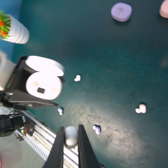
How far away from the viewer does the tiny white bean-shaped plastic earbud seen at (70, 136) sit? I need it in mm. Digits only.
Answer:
83
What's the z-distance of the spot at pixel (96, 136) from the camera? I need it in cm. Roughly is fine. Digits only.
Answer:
35
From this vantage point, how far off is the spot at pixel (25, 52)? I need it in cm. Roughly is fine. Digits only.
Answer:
52
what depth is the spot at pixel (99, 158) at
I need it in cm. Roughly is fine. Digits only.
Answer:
34
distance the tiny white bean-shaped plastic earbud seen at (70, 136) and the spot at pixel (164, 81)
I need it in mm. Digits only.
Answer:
299
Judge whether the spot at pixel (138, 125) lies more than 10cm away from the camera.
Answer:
yep
